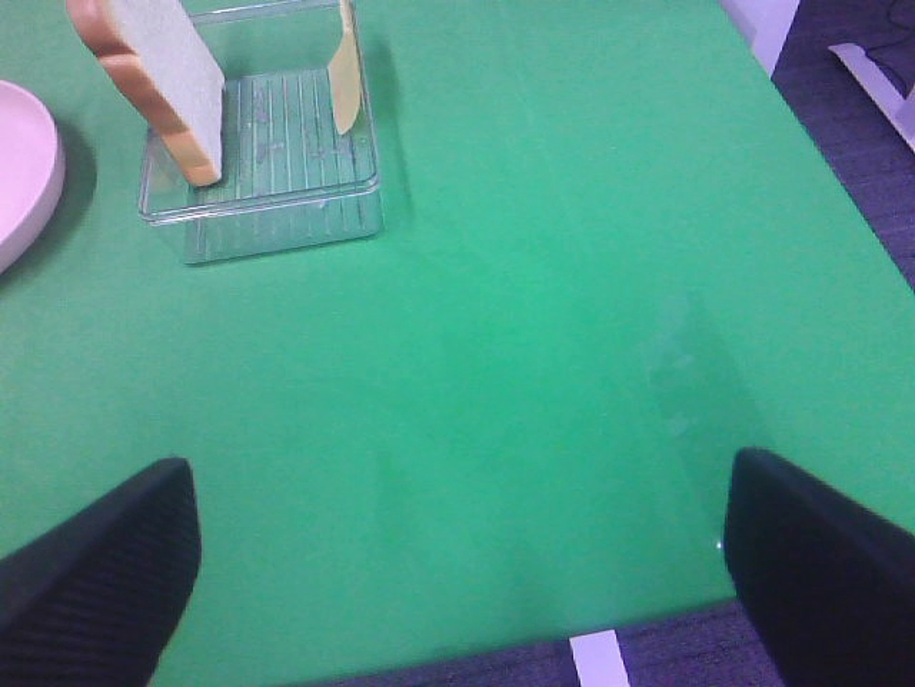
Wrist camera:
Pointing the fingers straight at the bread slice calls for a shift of 0.163m to the left and 0.073m up.
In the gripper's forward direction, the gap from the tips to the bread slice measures 0.321m.
